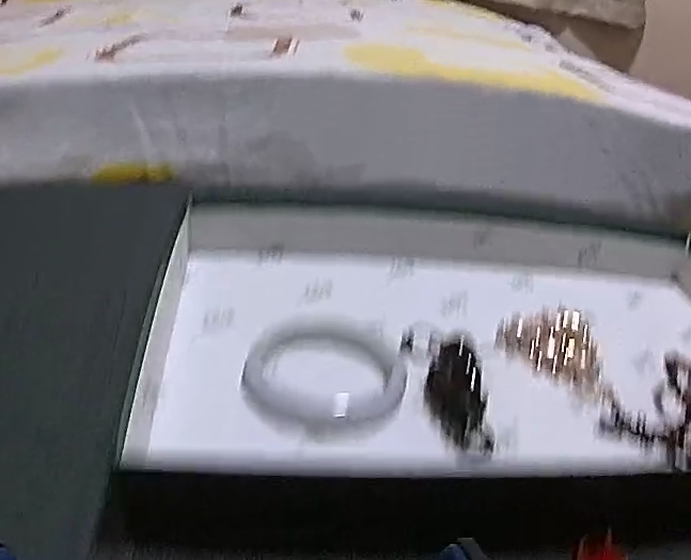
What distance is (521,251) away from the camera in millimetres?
394

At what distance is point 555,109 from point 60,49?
56.8 cm

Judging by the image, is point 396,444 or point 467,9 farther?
point 467,9

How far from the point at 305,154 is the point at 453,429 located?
361 millimetres

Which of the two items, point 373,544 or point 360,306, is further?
point 360,306

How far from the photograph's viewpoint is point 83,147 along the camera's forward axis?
552mm

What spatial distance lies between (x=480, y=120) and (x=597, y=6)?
1.595m

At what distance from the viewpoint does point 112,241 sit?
1.295 ft

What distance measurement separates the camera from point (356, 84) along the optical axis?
562 millimetres

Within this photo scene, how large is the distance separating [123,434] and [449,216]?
245mm

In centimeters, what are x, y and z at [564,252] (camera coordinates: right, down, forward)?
(13.7, -2.0, 39.7)

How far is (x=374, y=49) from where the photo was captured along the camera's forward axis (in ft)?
2.347

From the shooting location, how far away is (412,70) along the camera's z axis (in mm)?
591

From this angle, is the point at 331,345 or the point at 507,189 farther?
the point at 507,189

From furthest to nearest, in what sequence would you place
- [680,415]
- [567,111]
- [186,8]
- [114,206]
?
[186,8] > [567,111] > [114,206] > [680,415]

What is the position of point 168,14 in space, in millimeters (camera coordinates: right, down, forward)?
(-287, -472, 1055)

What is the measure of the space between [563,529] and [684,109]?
657mm

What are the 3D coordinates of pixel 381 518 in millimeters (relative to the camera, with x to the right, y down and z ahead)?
(13, 76, 201)

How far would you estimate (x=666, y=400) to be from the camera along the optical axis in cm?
29.7

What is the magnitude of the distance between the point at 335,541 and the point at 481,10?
1.777m

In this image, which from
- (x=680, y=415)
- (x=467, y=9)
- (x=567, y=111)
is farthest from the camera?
(x=467, y=9)

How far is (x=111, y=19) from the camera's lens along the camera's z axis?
101.2cm

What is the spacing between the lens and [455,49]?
0.790m
